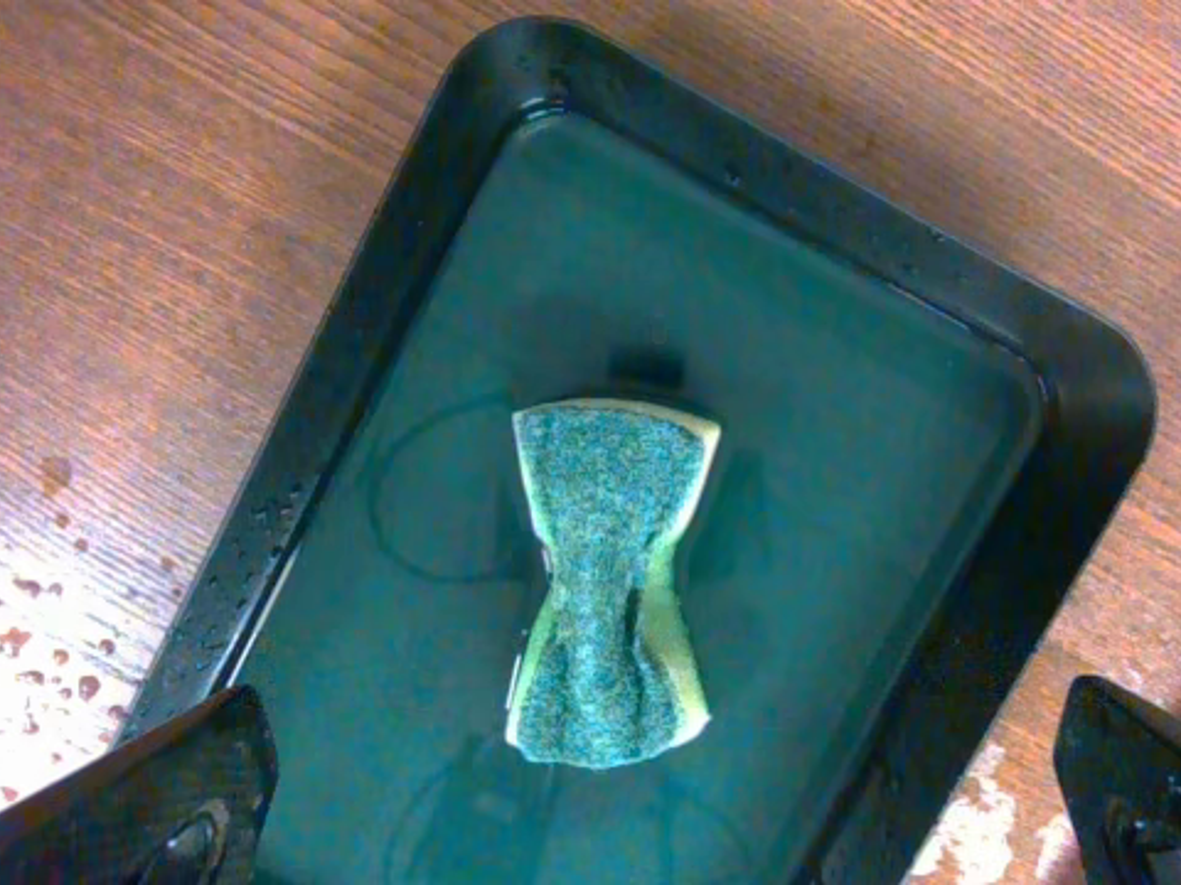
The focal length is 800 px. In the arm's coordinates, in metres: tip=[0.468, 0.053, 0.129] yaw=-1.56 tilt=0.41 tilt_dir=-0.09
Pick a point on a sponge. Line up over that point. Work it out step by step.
Sponge: at (616, 453)
Spot straight below the gripper: (648, 557)
Error right in the image ≈ -0.009 m
Error up in the image ≈ 0.027 m
Image right, in the arm's axes = (cos(yaw), sin(yaw)) = (cos(-1.56), sin(-1.56)) = (0.011, -1.000)
Image up, in the arm's axes = (-sin(yaw), cos(yaw)) = (1.000, 0.011)
Move = error right · image right + error up · image up = -0.009 · (0.011, -1.000) + 0.027 · (1.000, 0.011) = (0.027, 0.009) m
Goal = tip + move = (0.468, 0.053) + (0.027, 0.009) = (0.495, 0.062) m
Distance to move = √(0.027² + 0.009²) = 0.028 m
Already lined up (within 0.02 m)? 0.028 ≥ 0.02, so no
